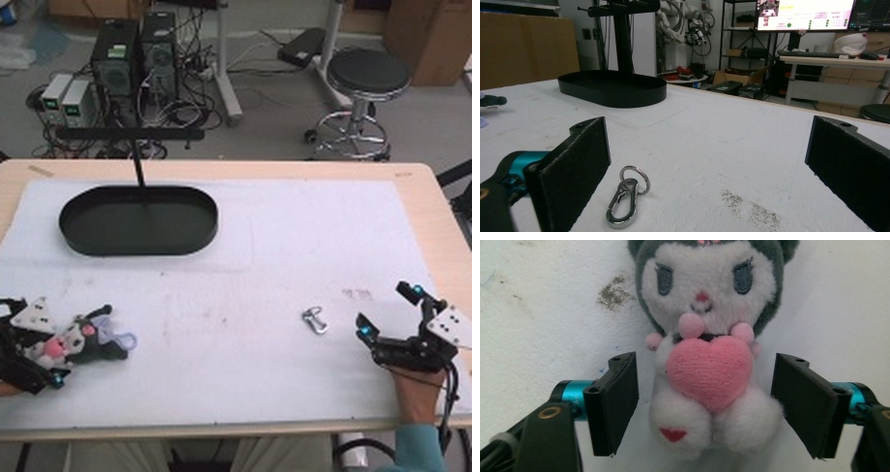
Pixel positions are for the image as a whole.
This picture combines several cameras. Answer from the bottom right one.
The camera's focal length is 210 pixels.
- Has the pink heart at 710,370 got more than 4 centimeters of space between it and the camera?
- yes
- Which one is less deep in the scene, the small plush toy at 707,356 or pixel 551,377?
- the small plush toy at 707,356
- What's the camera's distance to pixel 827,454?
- 6.5 centimeters
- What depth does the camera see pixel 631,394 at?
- 8.9 centimeters
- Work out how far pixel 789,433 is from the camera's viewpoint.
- 11.2 centimeters
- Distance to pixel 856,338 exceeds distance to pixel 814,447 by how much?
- 4.8 centimeters
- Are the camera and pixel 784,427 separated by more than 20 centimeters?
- no
